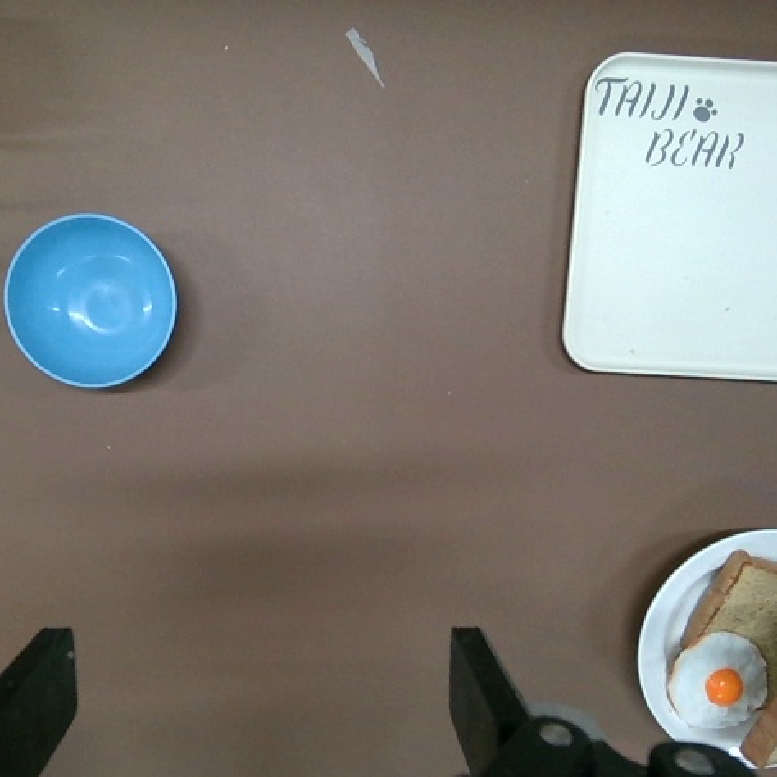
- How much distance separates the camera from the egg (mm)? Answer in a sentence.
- The egg has a depth from the camera of 548 mm.
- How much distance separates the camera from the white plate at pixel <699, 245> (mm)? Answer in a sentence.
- The white plate at pixel <699, 245> has a depth from the camera of 547 mm.
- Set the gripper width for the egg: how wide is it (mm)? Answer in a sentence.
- A grasp on the egg requires a jaw opening of about 88 mm.
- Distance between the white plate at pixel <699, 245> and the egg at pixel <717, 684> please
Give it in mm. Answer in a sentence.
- In the real scene, the white plate at pixel <699, 245> and the egg at pixel <717, 684> are separated by 383 mm, point to point.
